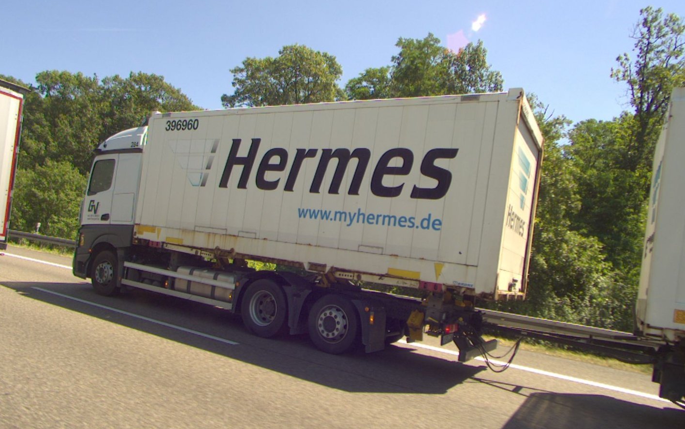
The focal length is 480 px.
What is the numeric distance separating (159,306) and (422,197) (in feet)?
20.7

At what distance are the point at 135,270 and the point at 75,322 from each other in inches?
106

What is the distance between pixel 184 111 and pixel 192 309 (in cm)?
404

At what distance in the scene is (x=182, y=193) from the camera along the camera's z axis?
938 centimetres

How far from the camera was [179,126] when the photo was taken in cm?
964

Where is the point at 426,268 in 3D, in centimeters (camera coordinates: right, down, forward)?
(118, 74, 676)

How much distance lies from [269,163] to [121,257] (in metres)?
4.46

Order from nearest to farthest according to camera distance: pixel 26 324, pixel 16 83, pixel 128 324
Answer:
1. pixel 26 324
2. pixel 128 324
3. pixel 16 83

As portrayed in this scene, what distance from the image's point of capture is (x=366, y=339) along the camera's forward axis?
23.3 feet

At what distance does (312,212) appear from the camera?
7.84 m

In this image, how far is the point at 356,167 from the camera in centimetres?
756

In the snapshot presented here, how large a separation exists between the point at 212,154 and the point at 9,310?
4224 mm

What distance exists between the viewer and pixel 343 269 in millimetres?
7528

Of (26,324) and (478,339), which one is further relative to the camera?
(478,339)

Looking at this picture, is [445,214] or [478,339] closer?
[445,214]

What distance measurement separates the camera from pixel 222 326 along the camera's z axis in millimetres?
8633

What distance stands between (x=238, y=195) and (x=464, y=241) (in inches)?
165

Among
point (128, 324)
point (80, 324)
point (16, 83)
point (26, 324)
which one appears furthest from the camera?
point (16, 83)

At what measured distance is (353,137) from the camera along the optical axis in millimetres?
7655

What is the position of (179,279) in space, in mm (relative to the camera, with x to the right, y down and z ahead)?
(-3206, 1226, 9166)

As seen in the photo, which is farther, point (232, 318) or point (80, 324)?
point (232, 318)

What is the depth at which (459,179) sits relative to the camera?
22.0 ft

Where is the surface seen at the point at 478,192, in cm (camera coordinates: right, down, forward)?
(181, -27, 652)
